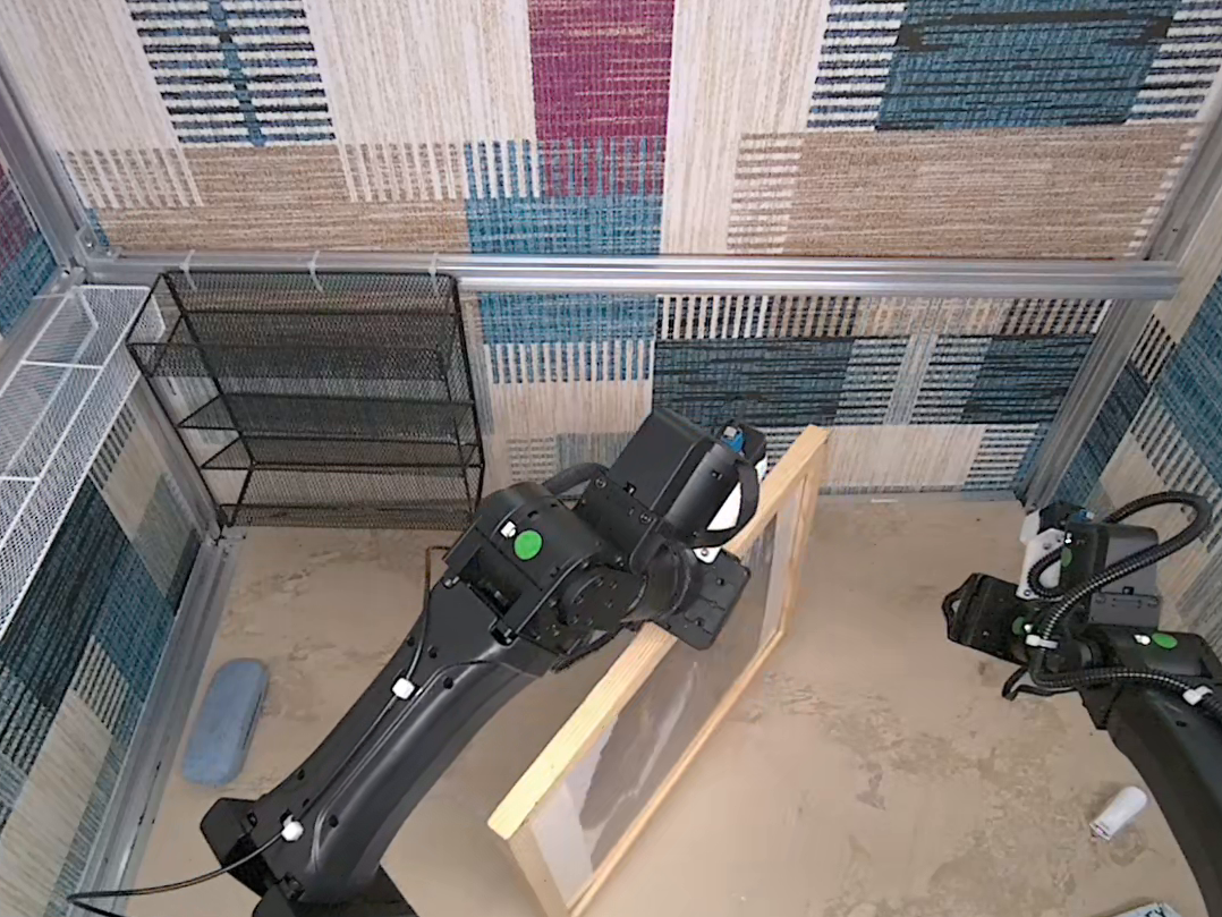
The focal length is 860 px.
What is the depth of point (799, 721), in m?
1.012
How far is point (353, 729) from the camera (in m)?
0.446
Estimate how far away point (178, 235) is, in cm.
94.5
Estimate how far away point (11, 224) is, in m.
0.864
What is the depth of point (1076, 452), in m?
1.179
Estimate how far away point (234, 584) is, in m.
1.164
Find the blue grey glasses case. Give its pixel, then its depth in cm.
(227, 718), 98.3 cm
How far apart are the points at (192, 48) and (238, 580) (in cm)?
62.4
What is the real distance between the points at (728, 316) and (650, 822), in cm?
60.8
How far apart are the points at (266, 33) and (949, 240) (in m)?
0.738
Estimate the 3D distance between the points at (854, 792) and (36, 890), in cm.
85.7
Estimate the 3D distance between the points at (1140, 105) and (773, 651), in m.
0.667
